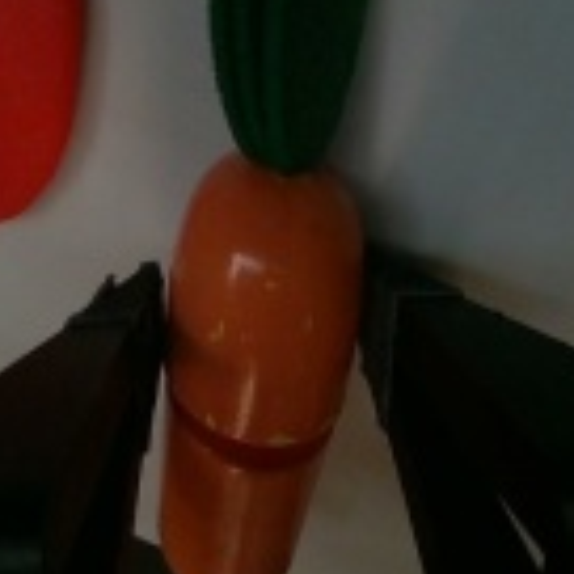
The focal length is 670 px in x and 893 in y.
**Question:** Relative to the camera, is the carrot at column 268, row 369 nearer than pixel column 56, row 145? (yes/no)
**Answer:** yes

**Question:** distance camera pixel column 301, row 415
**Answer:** about 13 cm

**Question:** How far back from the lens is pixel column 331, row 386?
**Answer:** about 13 cm

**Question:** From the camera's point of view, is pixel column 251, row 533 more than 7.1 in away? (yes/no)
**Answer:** no

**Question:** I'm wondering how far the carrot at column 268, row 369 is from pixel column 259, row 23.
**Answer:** about 5 cm

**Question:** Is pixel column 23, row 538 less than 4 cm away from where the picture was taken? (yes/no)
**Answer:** no

